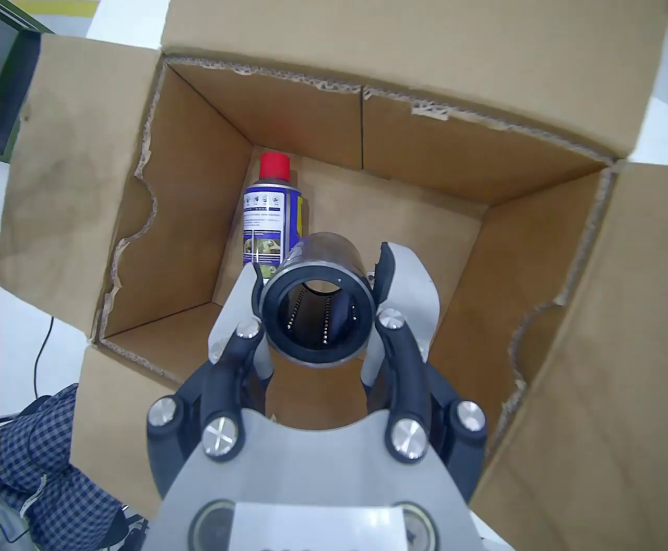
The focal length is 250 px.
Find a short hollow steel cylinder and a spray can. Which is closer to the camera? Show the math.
Short hollow steel cylinder: at (319, 313), depth ≈ 12.9 cm
Spray can: at (265, 220), depth ≈ 23.9 cm
Comparison: 12.9 < 23.9
Answer: short hollow steel cylinder
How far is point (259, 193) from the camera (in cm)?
23.7
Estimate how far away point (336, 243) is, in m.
0.13
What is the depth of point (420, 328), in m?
0.09
